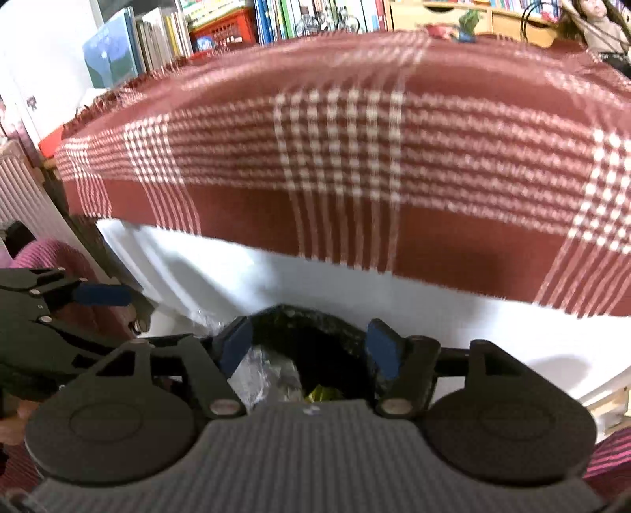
Could you estimate how far the surface at (245,430) is from the camera in centimeters?

4.8 cm

Could you estimate how far the surface at (301,186) is from the camera in centimeters?

21.3 cm

Could you estimate how far the surface at (445,407) is from the camera in centimeters?

5.3 cm

